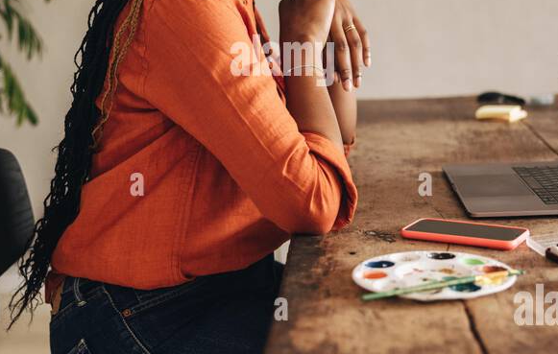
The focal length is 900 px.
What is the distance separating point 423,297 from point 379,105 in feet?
4.97

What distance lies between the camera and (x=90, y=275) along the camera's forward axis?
4.01 feet

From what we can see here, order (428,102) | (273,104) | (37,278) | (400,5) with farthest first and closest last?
(400,5), (428,102), (37,278), (273,104)

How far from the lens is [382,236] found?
46.7 inches

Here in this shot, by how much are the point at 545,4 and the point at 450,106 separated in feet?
2.75

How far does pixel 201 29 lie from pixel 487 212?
478 mm

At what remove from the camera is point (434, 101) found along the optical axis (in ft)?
8.22

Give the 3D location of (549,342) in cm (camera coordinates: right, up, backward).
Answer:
(25, -15, -83)

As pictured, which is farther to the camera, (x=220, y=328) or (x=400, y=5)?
(x=400, y=5)

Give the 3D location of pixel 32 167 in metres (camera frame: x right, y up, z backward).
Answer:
(-0.87, 0.04, -3.18)

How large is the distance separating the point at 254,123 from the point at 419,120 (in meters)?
1.17

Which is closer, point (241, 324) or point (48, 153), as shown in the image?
point (241, 324)

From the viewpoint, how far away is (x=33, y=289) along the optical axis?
4.55ft

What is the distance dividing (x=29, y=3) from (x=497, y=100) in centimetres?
165

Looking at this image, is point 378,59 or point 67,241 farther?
point 378,59

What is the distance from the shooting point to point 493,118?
7.05ft

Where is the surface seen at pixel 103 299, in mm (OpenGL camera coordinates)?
(-234, -163, -1215)

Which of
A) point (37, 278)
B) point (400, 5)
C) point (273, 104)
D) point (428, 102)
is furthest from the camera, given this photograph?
point (400, 5)

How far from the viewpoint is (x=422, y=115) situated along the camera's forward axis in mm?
2245

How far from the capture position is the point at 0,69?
287 cm

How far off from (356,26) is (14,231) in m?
0.72

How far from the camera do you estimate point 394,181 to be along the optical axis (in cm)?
151

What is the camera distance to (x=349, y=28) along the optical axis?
5.19 ft
